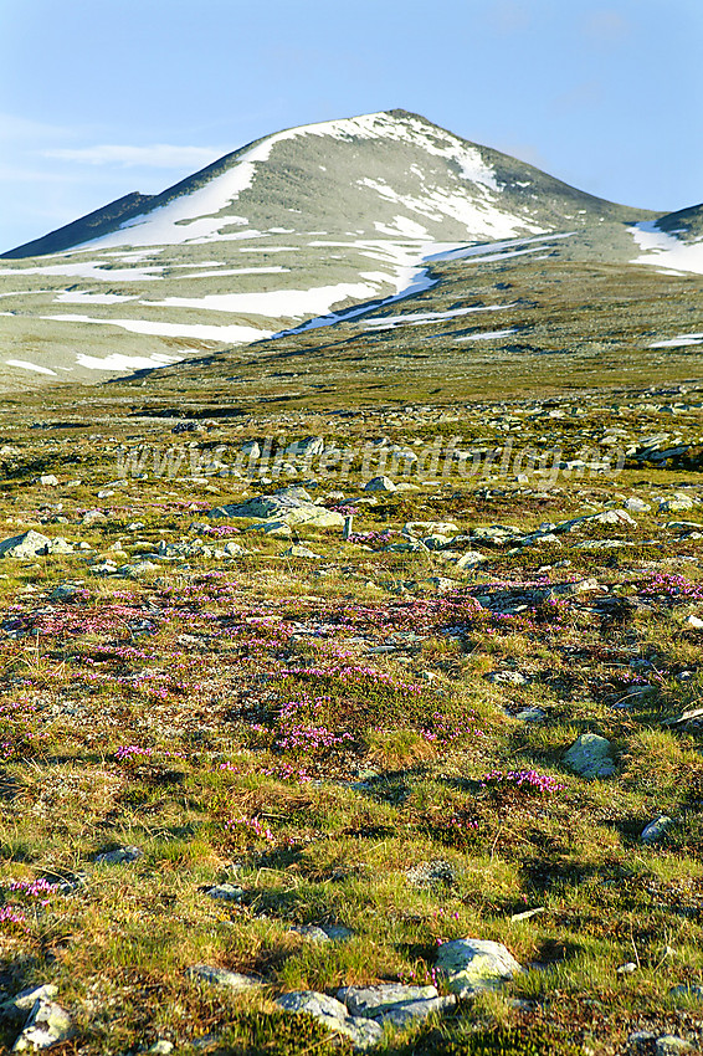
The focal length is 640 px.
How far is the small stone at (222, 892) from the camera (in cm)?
640.6
